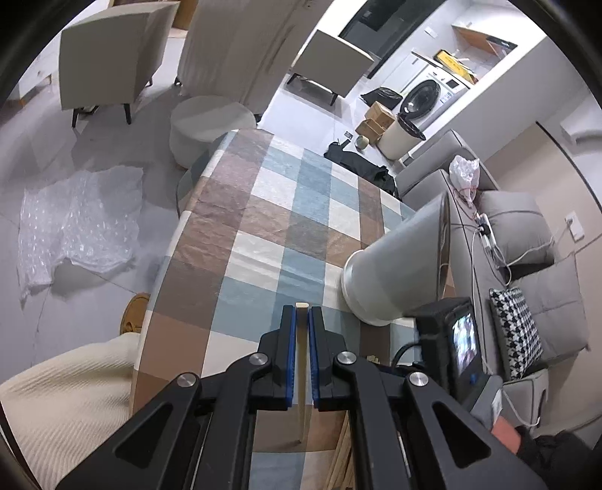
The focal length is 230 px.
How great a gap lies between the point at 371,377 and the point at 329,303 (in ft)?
0.742

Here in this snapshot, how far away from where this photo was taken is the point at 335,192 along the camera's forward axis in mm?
388

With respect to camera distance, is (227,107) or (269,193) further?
(227,107)

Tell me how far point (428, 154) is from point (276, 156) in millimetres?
1002

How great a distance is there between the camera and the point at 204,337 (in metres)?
0.204

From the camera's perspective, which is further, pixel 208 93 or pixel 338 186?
pixel 208 93

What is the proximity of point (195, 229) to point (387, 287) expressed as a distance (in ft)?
0.731

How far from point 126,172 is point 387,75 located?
10.492ft

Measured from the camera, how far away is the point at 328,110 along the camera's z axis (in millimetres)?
1317

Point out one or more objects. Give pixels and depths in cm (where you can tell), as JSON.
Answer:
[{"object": "pale wooden stick", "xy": [301, 362]}, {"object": "stool", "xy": [211, 124], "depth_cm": 54.0}, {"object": "tall white cup", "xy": [399, 264], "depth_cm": 21.7}, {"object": "round table", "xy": [263, 211], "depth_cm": 29.9}, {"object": "grey sofa", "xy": [527, 241]}]

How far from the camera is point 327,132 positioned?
1159 mm

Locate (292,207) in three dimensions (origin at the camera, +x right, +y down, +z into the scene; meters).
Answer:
(-0.011, -0.071, 0.325)

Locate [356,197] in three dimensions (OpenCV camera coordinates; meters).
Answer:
(0.104, -0.110, 0.412)

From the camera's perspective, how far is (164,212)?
551 mm

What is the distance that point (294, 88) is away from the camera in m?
1.262

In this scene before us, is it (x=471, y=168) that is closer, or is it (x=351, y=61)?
(x=471, y=168)

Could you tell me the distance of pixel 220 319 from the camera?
0.719 ft

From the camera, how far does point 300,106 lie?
1.170 m
